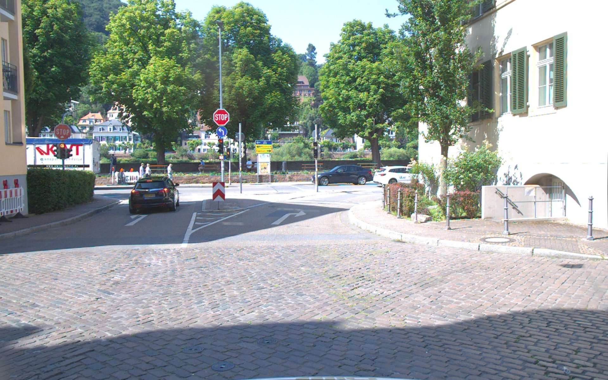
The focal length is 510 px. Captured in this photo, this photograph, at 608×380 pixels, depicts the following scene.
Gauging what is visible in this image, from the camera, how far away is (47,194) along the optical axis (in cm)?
2007

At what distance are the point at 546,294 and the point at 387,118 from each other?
45.9 m

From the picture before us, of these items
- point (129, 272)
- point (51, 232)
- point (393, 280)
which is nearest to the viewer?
point (393, 280)

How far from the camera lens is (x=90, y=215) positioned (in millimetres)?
20714

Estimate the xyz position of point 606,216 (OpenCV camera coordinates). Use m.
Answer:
(7.05, 0.66, 12.12)

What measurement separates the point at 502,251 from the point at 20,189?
1648 cm

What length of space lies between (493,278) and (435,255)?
87.1 inches

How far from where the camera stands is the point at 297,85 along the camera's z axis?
5076cm

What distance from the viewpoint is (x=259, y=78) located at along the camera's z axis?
46883mm

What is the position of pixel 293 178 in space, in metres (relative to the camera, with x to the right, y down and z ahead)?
(-1.41, -0.72, 45.86)

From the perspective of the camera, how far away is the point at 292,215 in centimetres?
1864

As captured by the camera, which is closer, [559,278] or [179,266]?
[559,278]

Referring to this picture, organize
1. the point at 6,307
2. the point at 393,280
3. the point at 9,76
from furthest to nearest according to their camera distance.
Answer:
1. the point at 9,76
2. the point at 393,280
3. the point at 6,307

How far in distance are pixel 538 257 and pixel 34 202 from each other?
721 inches

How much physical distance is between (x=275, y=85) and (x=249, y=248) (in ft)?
136

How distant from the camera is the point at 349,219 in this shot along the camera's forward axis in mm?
17326

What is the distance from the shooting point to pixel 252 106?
5071 centimetres

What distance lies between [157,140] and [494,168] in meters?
37.6

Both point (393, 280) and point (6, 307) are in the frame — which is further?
point (393, 280)

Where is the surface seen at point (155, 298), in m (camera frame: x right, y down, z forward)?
(-1.89, 1.31, 6.31)

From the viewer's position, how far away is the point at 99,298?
634 cm

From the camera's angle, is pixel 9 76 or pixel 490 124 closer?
pixel 490 124

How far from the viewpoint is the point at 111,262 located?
9049 mm
